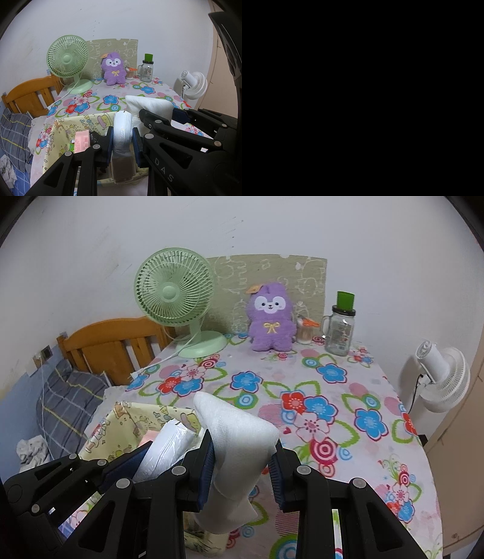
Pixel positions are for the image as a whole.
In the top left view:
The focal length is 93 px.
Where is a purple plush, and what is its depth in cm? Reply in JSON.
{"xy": [114, 68], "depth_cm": 52.7}
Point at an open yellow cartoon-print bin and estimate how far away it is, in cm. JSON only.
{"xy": [85, 120], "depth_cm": 21.4}
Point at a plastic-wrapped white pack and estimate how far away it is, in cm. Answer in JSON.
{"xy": [122, 133], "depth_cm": 10.8}
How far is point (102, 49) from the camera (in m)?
0.539
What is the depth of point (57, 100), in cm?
44.3
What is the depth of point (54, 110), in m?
0.375
